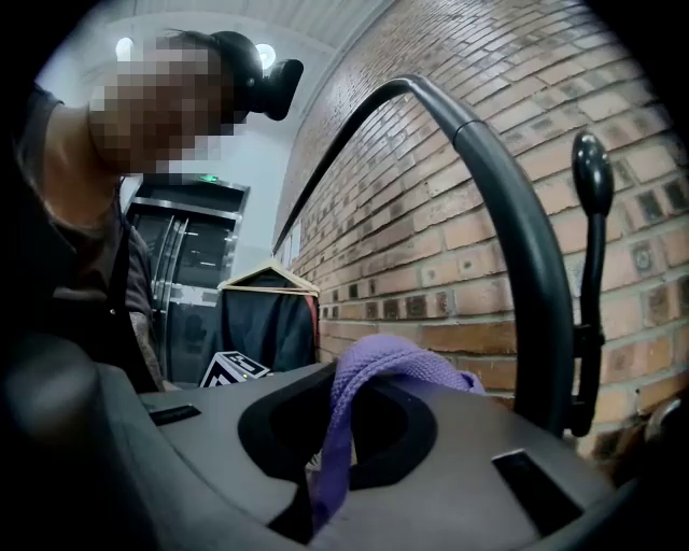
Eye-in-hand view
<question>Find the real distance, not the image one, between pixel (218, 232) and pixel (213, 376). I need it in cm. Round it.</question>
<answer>They're about 272 cm apart.</answer>
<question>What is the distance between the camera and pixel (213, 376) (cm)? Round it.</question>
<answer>The camera is 15 cm from pixel (213, 376).</answer>
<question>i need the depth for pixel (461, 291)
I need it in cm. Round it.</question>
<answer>Its depth is about 25 cm.</answer>
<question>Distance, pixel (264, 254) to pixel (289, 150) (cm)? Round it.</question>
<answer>Just about 288 cm.</answer>
